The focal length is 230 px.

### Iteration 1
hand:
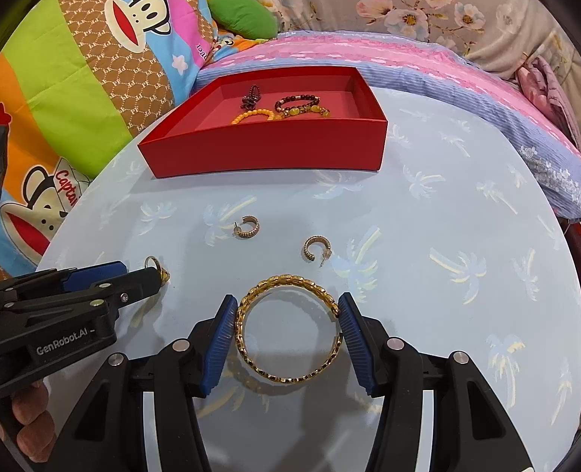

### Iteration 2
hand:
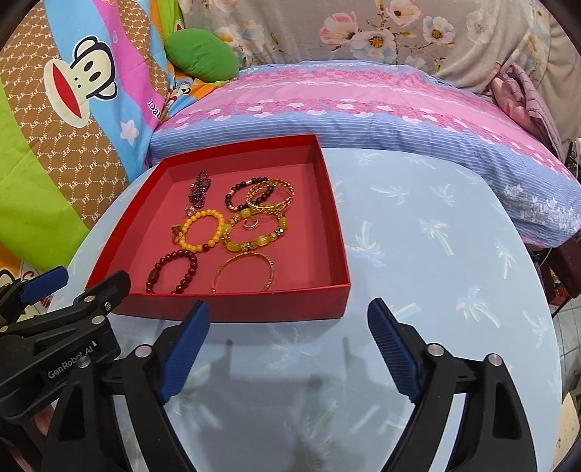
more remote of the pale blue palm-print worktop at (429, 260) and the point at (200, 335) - the pale blue palm-print worktop at (429, 260)
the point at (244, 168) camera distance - 33.4 cm
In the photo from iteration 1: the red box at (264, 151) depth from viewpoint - 19.2 cm
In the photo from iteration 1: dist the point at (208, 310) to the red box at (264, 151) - 13.6 cm
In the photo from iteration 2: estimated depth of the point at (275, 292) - 13.9 cm
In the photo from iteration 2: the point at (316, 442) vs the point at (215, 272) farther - the point at (215, 272)
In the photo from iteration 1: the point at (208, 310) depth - 13.5 cm
